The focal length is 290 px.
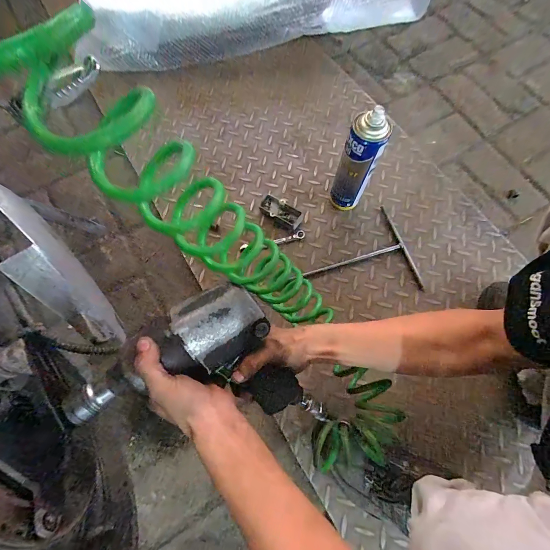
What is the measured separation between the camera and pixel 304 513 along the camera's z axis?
0.823 ft

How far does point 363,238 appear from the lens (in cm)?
61.8

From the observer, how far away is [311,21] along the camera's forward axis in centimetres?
72.6

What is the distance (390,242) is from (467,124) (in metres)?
0.407

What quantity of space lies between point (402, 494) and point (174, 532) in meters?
0.358

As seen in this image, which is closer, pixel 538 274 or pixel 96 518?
pixel 538 274

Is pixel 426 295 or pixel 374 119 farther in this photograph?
pixel 426 295

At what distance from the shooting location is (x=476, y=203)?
2.139 feet

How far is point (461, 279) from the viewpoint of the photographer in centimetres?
58.4

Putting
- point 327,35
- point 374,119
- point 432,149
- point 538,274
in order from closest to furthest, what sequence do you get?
point 538,274, point 374,119, point 432,149, point 327,35

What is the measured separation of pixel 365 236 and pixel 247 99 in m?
0.455

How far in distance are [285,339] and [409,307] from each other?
346 mm

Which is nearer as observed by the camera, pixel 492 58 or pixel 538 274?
pixel 538 274

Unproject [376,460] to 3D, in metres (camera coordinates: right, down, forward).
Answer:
(0.146, 0.268, 0.418)

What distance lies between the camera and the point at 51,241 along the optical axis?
0.324 meters

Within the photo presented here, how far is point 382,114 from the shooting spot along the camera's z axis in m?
0.436

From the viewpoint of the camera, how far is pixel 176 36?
0.708 meters

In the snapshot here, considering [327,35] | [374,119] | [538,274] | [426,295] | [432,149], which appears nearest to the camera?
[538,274]

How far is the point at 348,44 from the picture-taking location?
80.5cm

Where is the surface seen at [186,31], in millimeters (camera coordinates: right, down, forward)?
(-215, -589, 701)

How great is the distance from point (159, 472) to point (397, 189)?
28.64 inches

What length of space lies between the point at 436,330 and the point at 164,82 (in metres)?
0.836

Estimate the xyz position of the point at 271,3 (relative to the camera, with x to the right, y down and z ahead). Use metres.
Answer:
(-0.008, -0.648, 0.692)
